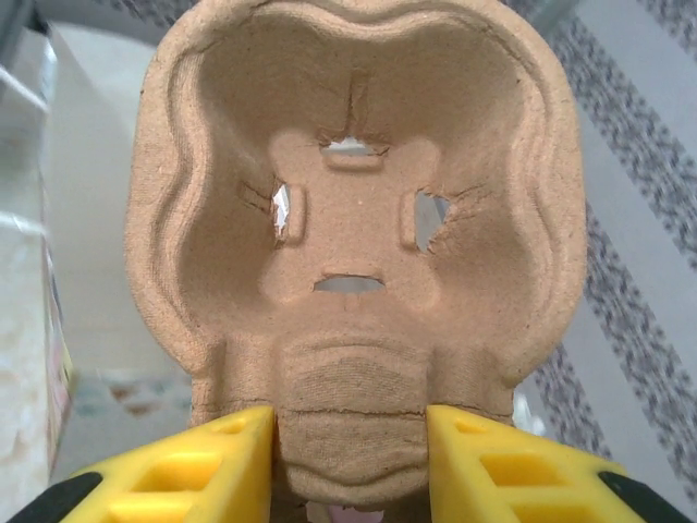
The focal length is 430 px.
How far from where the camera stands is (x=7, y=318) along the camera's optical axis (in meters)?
0.38

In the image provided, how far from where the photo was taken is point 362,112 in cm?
12.5

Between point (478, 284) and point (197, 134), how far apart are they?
0.08m

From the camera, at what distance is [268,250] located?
0.13 meters

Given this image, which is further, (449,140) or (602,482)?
(449,140)

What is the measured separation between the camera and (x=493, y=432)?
0.251 ft

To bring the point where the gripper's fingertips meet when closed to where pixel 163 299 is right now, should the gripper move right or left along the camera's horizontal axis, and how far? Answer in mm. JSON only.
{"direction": "left", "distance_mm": 39}

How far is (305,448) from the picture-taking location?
88 millimetres

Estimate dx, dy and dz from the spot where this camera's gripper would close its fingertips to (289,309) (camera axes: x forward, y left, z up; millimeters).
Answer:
(21, 17, 24)

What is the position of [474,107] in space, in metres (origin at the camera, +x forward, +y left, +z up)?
(0.116, -0.034, 0.043)

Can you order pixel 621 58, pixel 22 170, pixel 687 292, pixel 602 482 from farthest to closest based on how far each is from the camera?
pixel 621 58 → pixel 687 292 → pixel 22 170 → pixel 602 482

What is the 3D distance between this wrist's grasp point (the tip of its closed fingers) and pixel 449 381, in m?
0.02

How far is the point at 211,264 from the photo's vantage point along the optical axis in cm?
10.3

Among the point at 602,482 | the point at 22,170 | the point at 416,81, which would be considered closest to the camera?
the point at 602,482

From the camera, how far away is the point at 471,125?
0.12 m

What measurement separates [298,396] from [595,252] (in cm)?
66.5

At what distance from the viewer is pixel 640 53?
619mm

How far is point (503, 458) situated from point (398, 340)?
31 millimetres

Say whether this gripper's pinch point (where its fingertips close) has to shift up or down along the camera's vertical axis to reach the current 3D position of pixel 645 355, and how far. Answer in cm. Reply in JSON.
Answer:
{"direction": "down", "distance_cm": 8.3}

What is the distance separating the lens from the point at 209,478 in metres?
0.07

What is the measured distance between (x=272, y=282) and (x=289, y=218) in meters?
0.02

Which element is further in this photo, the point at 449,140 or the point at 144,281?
the point at 449,140

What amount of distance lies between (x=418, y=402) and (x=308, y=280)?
0.05 m

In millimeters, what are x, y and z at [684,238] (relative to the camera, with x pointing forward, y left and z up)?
(543, -430, 36)

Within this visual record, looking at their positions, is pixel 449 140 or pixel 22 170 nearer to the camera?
pixel 449 140

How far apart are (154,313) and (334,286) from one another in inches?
2.15

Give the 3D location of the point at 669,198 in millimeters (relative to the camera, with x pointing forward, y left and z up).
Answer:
(564, -427, 90)
